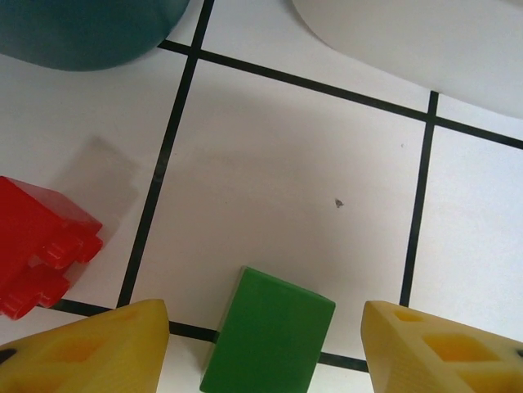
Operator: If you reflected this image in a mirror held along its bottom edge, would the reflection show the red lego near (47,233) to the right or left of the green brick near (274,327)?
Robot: Left
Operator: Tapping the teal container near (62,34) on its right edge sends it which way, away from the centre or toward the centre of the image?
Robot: Away from the centre
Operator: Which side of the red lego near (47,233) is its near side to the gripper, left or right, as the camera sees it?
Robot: Right
